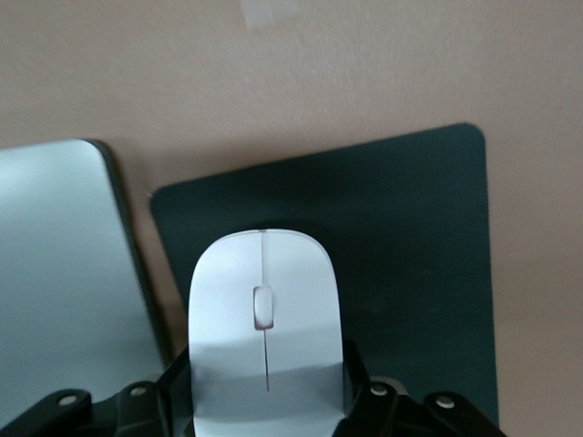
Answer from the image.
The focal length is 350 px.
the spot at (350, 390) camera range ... 119 millimetres
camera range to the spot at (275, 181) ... 167 millimetres
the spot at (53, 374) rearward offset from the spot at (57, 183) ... 28 millimetres
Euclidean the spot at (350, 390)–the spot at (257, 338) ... 37 millimetres
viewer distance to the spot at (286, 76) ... 154 millimetres
